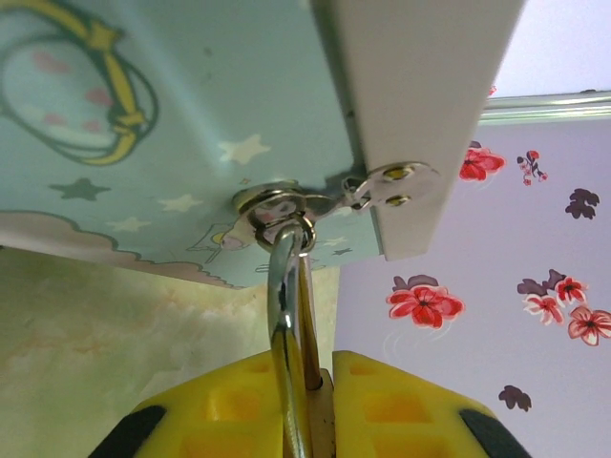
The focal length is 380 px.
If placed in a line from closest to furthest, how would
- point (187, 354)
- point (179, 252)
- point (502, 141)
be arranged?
point (179, 252) → point (187, 354) → point (502, 141)

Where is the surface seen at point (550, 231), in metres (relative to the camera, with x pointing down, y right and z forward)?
(0.004, 0.404, 0.614)

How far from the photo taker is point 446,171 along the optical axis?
0.207 ft

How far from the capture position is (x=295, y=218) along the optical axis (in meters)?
0.068

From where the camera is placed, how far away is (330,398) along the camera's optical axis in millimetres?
79

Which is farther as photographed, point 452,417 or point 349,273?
point 349,273

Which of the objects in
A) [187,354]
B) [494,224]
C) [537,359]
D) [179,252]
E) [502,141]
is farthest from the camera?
[502,141]

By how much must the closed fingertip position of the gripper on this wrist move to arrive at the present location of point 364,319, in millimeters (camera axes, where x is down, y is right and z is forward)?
(121, 97, 530)

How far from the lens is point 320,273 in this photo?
17.98 inches

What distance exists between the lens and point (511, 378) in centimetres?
55.1

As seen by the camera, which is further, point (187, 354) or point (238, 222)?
point (187, 354)

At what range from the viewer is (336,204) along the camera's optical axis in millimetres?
68

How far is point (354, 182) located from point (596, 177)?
747 mm

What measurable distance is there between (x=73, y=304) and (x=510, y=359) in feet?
2.007

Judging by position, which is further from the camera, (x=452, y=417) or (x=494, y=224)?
(x=494, y=224)

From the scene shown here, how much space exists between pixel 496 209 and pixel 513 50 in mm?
256

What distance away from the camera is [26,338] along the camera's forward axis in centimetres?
9.8

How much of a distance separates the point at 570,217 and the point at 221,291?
636 millimetres

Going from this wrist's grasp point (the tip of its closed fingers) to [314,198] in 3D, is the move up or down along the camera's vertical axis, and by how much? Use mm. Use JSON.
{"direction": "up", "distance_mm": 35}

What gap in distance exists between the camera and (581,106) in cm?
65.1

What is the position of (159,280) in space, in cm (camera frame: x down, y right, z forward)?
(2.1, -6.0, 15.4)

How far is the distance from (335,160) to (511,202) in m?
0.685

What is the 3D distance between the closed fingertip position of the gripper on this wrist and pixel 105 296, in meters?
0.075

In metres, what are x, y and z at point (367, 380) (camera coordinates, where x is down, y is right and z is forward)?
(0.030, 0.012, 0.074)

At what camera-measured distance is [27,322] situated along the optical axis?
9.9 cm

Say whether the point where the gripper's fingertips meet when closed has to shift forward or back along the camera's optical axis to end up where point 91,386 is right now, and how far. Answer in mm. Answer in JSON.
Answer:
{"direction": "forward", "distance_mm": 24}
